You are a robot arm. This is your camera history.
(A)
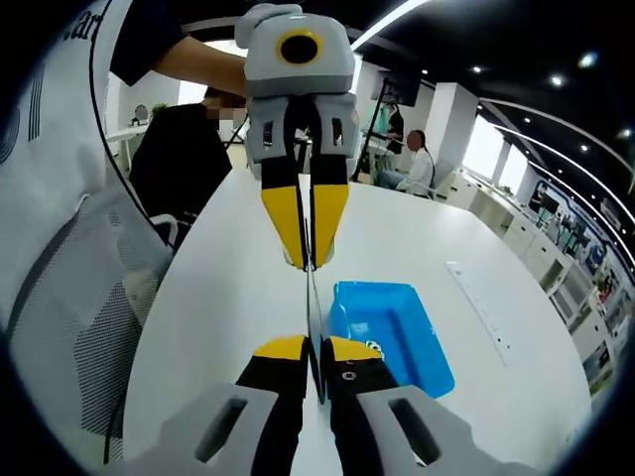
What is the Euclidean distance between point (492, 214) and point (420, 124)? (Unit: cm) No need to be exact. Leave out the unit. 252
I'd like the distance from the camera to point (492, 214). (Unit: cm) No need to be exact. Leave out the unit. 246
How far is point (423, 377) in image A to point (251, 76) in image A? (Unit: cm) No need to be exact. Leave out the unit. 36
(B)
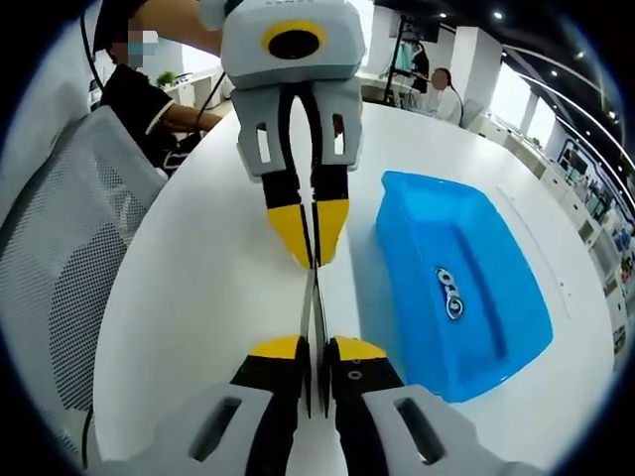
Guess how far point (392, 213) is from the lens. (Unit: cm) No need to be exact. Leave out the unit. 15
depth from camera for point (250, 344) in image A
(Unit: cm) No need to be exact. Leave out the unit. 22
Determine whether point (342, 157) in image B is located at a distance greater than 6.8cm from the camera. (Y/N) Y.
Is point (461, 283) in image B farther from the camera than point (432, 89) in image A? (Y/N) N.
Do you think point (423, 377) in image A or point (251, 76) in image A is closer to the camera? point (251, 76) in image A
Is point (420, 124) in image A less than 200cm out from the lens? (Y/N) N.
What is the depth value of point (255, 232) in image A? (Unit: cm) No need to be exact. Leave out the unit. 40
